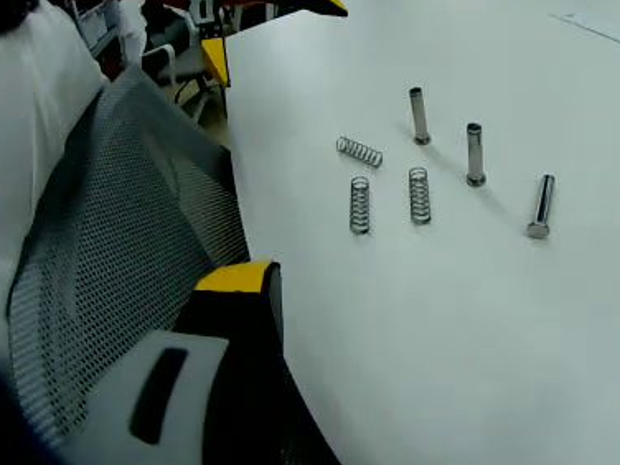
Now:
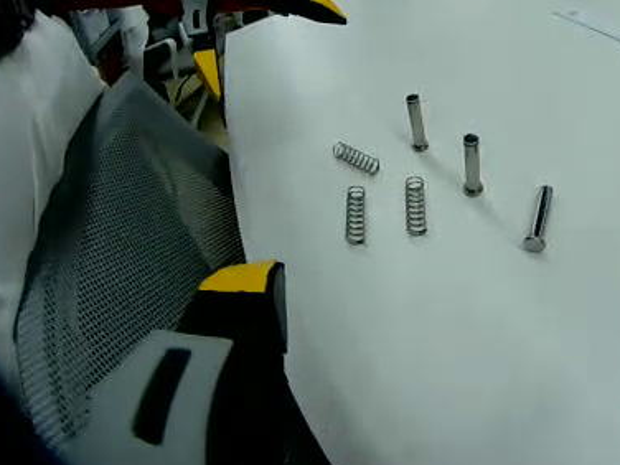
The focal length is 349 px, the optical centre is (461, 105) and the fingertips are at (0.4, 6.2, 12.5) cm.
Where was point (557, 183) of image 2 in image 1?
[558, 173]
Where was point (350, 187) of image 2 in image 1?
[354, 178]
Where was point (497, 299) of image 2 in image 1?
[502, 286]
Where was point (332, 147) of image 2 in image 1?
[335, 141]
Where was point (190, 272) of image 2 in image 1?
[190, 265]
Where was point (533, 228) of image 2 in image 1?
[536, 215]
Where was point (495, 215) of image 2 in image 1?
[498, 204]
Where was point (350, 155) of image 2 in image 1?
[353, 149]
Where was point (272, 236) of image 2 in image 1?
[274, 229]
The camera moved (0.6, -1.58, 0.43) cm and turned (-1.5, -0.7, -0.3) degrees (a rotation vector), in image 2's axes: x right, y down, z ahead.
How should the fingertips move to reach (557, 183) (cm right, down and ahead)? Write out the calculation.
Match in image 1: (558, 173)
Lens distortion: small
Corrected for the turn = (558, 173) rotated by (1.5, 0.7, 0.3) degrees = (562, 164)
Parallax in y = 164 - 183 = -19 px
Pixels from centre = 164 - 105 = 59 px
Depth = (focal length × move down - pixels from centre × move ahead) / parallax = (349 × (-1.58) - 59 × 0.43) / (-19) = (-551.42 - 25.37) / (-19) = -576.79 / (-19) = 30.4 cm
Right of the camera ≈ 8.7 cm
Down from the camera ≈ 7.1 cm
From the fingertips = (right, down, depth) - fingertips = (8.7, 7.1, 30.4) - (0.4, 6.2, 12.5) = (8.3, 0.9, 17.9) cm
Would the fingertips close on that exact spot? no
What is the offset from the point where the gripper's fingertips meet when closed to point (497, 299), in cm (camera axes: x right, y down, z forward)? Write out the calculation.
Match in image 1: (502, 286)
Lens distortion: too large to triangulate
Depth by eye ≈ 21.4 cm
Right of the camera ≈ 2.5 cm
Down from the camera ≈ 13.5 cm
From the fingertips = (right, down, depth) - fingertips = (2.5, 13.5, 21.4) - (0.4, 6.2, 12.5) = (2.1, 7.3, 8.9) cm
Would the fingertips close on that exact spot? no
